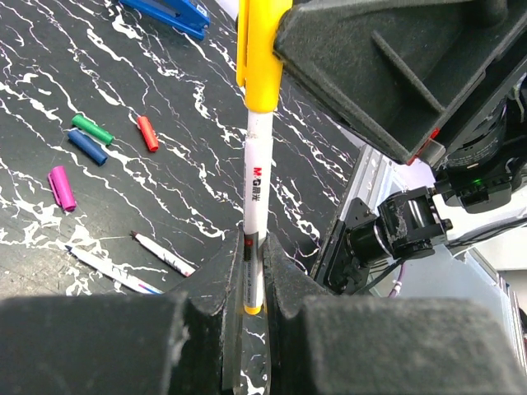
Input: Suppose the yellow cap @ column 259, row 58 is dragged straight away from the red cap @ column 146, row 132. Which way does it move in the camera's view, right or left?
Output: right
Input: Does a leftward nudge carry the blue cap @ column 86, row 147 toward the centre or away from the centre of the image?
Output: away from the centre
Input: If a cloth is pulled across the picture starting from the left edge, which gets covered first: the green cap @ column 92, row 129 or the yellow cap @ column 259, row 58?
Output: the green cap
Input: As seen from the camera, a string stretched from the gripper to the purple cap @ column 60, row 187 would run in which direction, left or right?
Output: left
Input: To get the blue cap @ column 86, row 147 out of the picture by the shortest sideways route, do I slide it right or left?
Output: left
Input: If the rule is 'grab the yellow cap @ column 259, row 58 unless it is farther from the camera than the red cap @ column 146, row 132', should the yellow cap @ column 259, row 58 be grabbed?
Output: yes
